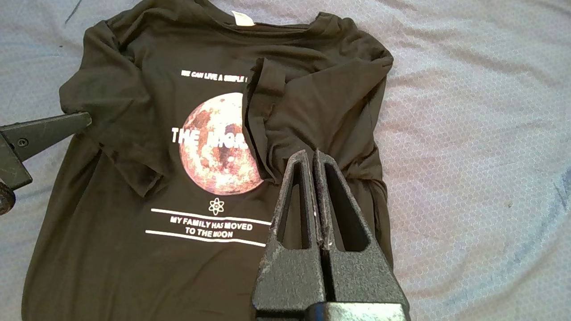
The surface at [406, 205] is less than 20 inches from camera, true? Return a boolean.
True
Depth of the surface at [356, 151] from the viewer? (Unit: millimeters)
I'd estimate 356 millimeters.
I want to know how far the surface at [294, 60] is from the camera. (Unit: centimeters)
40.4 centimeters from the camera.
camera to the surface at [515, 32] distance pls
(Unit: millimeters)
Close to 418 millimeters.
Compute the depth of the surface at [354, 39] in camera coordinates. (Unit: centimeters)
I'd estimate 40.6 centimeters.
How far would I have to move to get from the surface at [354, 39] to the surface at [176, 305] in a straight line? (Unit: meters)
Roughly 0.416 meters in a straight line.
